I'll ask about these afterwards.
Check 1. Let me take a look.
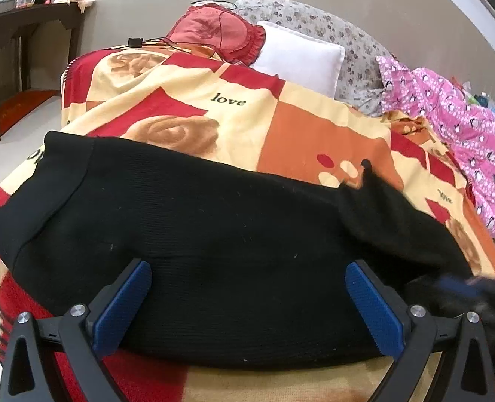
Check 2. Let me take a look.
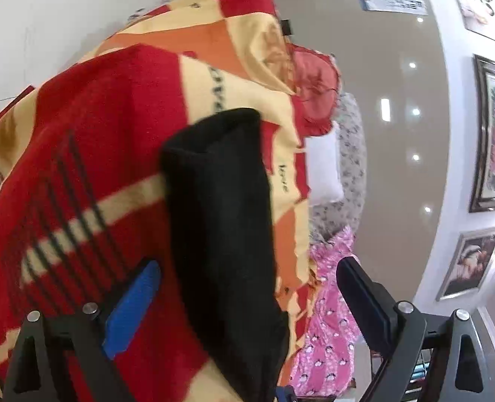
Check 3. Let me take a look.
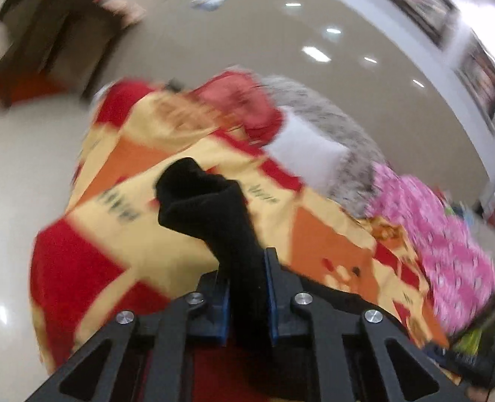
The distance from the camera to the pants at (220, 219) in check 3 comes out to 0.09m.
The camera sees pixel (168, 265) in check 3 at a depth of 0.17m.
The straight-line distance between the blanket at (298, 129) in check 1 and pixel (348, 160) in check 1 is 0.09m.
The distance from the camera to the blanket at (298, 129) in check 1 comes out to 0.33m.
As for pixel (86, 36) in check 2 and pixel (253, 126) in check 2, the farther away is pixel (86, 36) in check 2.
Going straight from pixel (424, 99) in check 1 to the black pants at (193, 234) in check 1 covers 1.43m.
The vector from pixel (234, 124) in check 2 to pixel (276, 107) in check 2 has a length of 0.20m.
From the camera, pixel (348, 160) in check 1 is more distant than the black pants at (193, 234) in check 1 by 0.18m.
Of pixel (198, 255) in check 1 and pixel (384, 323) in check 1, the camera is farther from pixel (198, 255) in check 1.
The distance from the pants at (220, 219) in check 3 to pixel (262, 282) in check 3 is 0.03m.
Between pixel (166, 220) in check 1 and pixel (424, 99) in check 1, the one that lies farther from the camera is pixel (424, 99) in check 1.
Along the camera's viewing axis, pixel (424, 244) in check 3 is 1.02m out.
